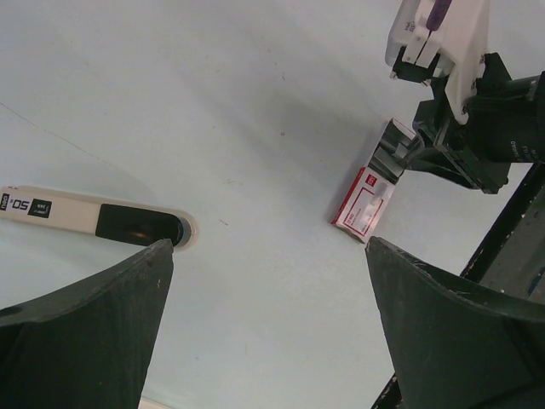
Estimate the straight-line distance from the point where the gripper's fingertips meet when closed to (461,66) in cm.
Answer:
15.2

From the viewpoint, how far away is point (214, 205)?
0.311m

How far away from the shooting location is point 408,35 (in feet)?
0.594

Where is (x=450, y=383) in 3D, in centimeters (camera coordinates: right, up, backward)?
(4.3, -4.4, -8.2)

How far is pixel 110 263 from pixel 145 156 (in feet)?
0.326

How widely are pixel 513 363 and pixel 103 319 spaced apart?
94 mm

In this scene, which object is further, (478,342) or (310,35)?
(310,35)

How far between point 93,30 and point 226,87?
0.126 meters

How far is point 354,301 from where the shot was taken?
33.4cm

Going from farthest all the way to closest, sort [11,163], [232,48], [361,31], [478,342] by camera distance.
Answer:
[361,31], [232,48], [11,163], [478,342]

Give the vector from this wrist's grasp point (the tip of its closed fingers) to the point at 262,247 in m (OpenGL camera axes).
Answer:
(-0.010, -0.021, -0.169)

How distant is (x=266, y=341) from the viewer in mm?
314

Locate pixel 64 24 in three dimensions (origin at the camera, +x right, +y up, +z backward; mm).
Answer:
(-186, 161, -290)

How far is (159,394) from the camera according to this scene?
0.290 m

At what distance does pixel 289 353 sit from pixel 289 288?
0.062 meters

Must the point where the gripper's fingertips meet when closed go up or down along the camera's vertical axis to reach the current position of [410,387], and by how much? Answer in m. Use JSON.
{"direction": "down", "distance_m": 0.040}

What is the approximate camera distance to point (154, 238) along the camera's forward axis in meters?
0.243

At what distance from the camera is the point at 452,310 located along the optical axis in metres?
0.080

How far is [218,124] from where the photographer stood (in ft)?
1.035

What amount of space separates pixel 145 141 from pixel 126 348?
23.5cm

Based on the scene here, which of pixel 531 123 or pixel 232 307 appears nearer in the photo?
pixel 531 123

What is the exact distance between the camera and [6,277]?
0.271m

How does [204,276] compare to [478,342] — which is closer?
[478,342]

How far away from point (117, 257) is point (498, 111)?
0.310 meters

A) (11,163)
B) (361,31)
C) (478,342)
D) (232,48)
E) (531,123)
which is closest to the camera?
(478,342)

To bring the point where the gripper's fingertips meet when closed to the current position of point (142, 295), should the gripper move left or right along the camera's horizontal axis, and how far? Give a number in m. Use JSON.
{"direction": "left", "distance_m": 0.044}

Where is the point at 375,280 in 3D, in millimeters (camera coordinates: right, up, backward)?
(42, -31, -140)
